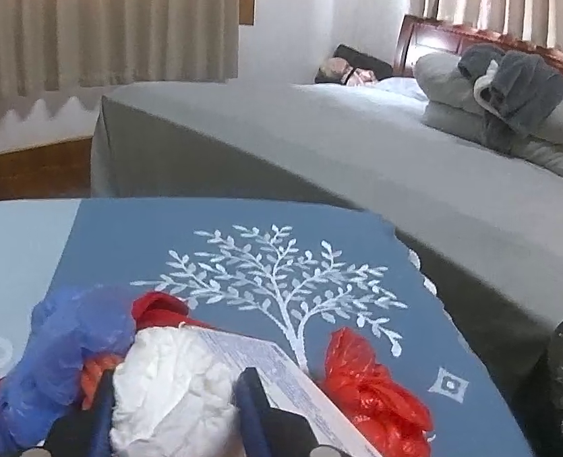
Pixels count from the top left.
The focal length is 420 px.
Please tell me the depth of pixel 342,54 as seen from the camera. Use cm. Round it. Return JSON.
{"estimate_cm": 288}
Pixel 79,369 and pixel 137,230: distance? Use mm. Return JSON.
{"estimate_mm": 255}
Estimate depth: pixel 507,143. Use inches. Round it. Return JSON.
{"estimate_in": 53}
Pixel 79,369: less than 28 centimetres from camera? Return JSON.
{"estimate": true}
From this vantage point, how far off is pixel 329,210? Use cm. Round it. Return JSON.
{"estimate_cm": 47}
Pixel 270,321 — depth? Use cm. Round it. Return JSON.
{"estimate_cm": 28}
